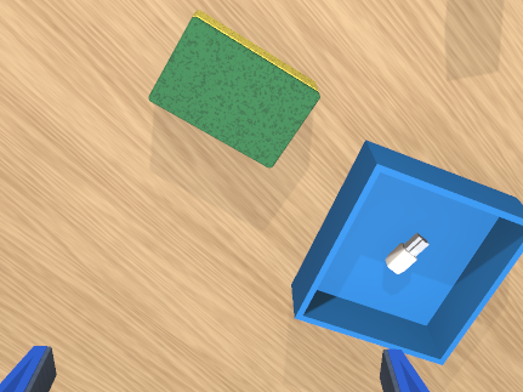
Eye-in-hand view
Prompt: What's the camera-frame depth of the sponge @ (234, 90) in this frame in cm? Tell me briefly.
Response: Around 37.5 cm.

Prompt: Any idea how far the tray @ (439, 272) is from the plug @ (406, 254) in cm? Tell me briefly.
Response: My estimate is 4.7 cm.

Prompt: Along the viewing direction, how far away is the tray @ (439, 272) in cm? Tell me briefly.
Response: 47.8 cm.

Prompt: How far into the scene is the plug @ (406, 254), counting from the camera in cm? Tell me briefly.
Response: Roughly 45.2 cm.

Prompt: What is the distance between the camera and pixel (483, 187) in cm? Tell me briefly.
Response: I'd say 43.8 cm.

